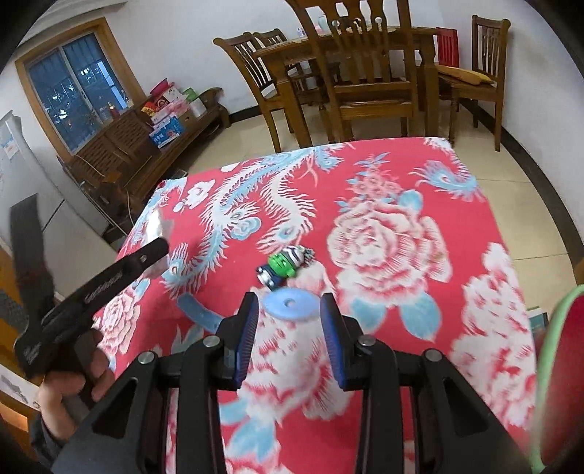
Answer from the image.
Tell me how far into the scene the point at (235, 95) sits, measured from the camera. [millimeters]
Maybe 2124 millimeters.
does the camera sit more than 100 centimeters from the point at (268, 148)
yes
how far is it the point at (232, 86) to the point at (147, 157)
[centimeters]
About 121.5 centimeters.
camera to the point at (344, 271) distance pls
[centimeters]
Its depth is about 19.0 centimeters.
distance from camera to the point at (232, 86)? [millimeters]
The camera is 2022 millimeters from the point at (232, 86).
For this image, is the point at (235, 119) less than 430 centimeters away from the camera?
yes
